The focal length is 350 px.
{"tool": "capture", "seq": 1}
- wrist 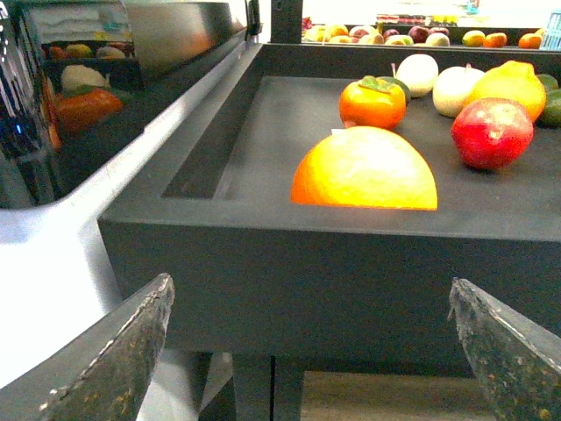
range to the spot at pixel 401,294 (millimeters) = 173
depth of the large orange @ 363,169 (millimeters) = 196
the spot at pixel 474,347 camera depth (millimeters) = 90
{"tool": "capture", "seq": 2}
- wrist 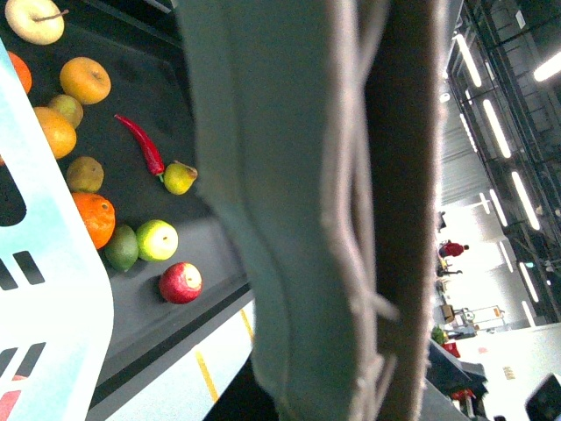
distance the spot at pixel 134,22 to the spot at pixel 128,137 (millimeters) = 287
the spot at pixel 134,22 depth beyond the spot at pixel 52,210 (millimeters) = 598
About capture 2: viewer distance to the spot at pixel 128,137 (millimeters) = 744
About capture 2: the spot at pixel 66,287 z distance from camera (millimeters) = 217
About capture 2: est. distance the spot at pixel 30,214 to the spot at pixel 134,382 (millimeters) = 405
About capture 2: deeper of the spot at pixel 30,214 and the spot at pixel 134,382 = spot at pixel 134,382
